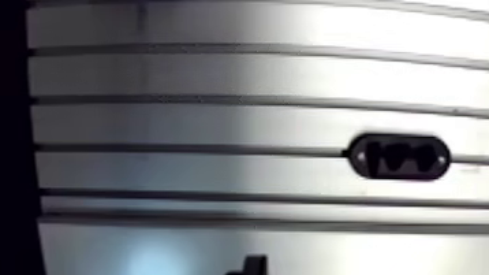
Q1. Would you mind estimating how wide the black oval holder is (metres)?
A1. 0.045

Q2. What length does the black oval holder have (metres)?
A2. 0.108

Q3. Please determine how far apart the smooth plate at (x=316, y=271) and the aluminium table at (x=273, y=78) are. (Unit: metres)
A3. 0.206

